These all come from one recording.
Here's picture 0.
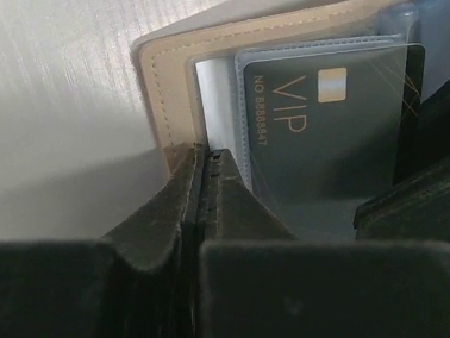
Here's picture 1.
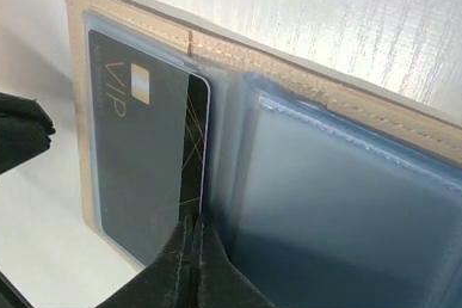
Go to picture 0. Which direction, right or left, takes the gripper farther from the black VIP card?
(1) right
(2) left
2
